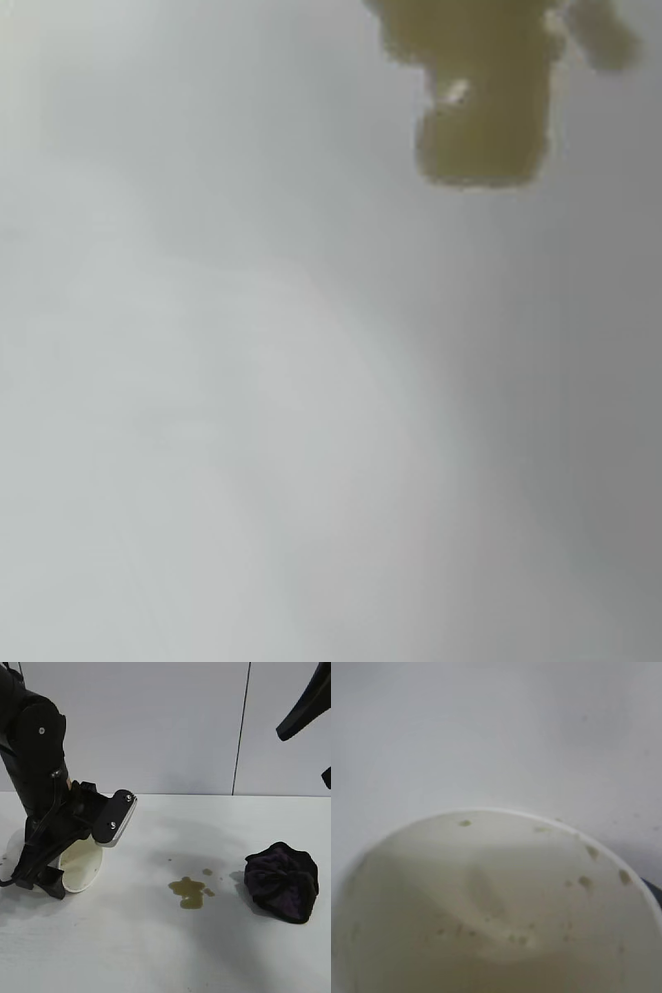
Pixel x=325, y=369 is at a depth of 37.7 cm.
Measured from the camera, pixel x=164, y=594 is 41.3 cm away.
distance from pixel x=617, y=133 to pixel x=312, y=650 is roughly 13.7 cm
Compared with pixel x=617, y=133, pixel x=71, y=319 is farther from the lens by 8.8 cm.
